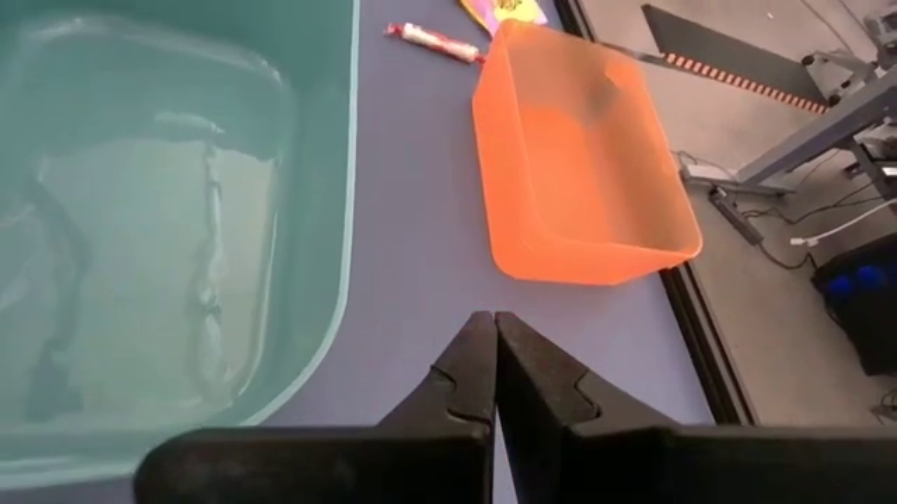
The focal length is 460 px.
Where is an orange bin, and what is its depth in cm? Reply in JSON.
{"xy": [593, 224], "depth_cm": 35.5}
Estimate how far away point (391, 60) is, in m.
0.358
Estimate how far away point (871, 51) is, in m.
3.233
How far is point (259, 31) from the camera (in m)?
0.284
